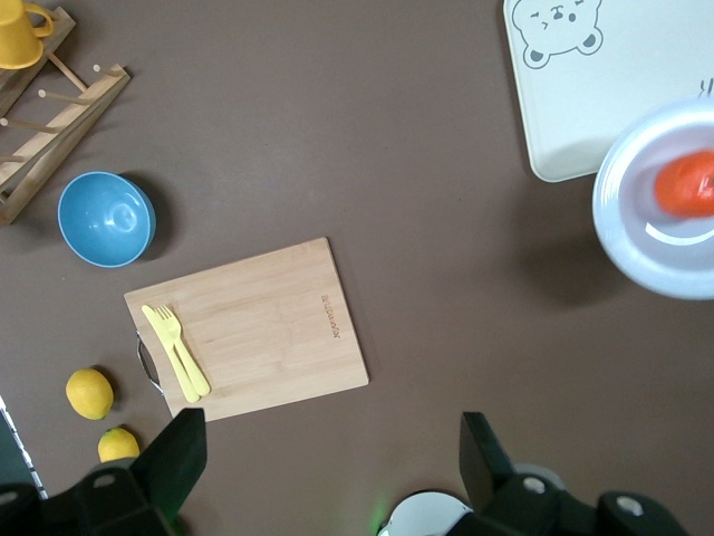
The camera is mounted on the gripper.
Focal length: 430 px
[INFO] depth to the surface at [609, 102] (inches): 22.9
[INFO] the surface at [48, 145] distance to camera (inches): 23.5
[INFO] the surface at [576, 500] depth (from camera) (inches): 4.2
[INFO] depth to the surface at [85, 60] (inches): 24.0
